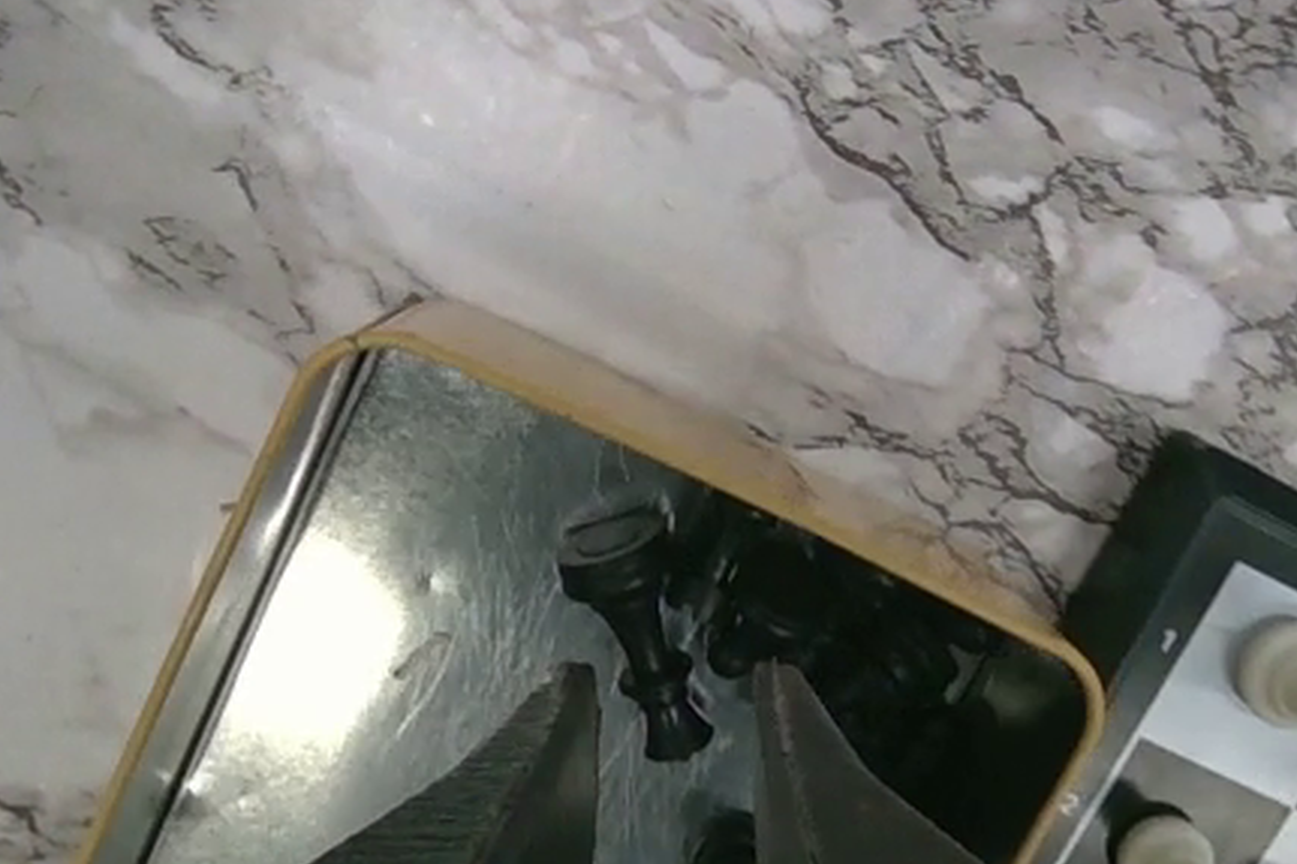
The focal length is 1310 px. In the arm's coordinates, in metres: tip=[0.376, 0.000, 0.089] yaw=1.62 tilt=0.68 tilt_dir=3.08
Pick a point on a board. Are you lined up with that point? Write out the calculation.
Board: at (1226, 555)
Going straight down, the gripper lands at: (657, 582)
Gap right in the picture ≈ 0.089 m
Gap up in the picture ≈ 0.003 m
Picture right, in the arm's axes = (cos(yaw), sin(yaw)) = (cos(1.62), sin(1.62)) = (-0.049, 0.999)
Picture up, in the arm's axes = (-sin(yaw), cos(yaw)) = (-0.999, -0.049)
Move = gap right · picture right + gap up · picture up = 0.089 · (-0.049, 0.999) + 0.003 · (-0.999, -0.049) = (-0.007, 0.089) m
New position = tip + move = (0.376, 0.000) + (-0.007, 0.089) = (0.369, 0.089) m
Distance to move = √((-0.007)² + 0.089²) = 0.089 m
Lined up (within 0.02 m)? 0.089 ≥ 0.02, so no
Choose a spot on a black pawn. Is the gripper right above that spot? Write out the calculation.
Black pawn: at (615, 549)
Going straight down, the gripper lands at: (657, 582)
Gap right in the picture ≈ -0.007 m
Gap up in the picture ≈ 0.004 m
Picture right, in the arm's axes = (cos(yaw), sin(yaw)) = (cos(1.62), sin(1.62)) = (-0.049, 0.999)
Picture up, in the arm's axes = (-sin(yaw), cos(yaw)) = (-0.999, -0.049)
Move = gap right · picture right + gap up · picture up = -0.007 · (-0.049, 0.999) + 0.004 · (-0.999, -0.049) = (-0.004, -0.007) m
New position = tip + move = (0.376, 0.000) + (-0.004, -0.007) = (0.372, -0.007) m
Distance to move = √((-0.004)² + (-0.007)²) = 0.008 m
Lined up (within 0.02 m)? 0.008 < 0.02, so yes
